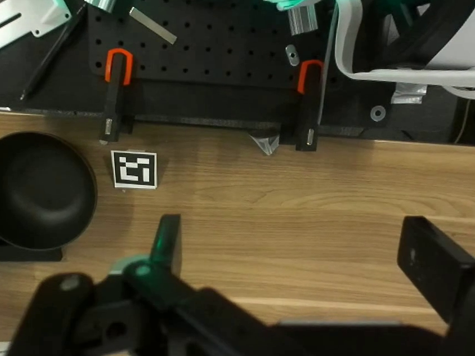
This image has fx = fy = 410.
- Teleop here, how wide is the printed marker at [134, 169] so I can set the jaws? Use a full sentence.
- The breadth of the printed marker at [134, 169] is about 6.6 centimeters.
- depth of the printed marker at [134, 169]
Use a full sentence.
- Relative to the camera, the printed marker at [134, 169] sits at a depth of 61.5 centimeters.
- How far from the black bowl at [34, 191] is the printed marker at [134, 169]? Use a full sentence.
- The 3D distance between the printed marker at [134, 169] and the black bowl at [34, 191] comes to 16.0 centimeters.
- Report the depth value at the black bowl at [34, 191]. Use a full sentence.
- Along the camera's viewing axis, the black bowl at [34, 191] is 62.8 centimeters out.
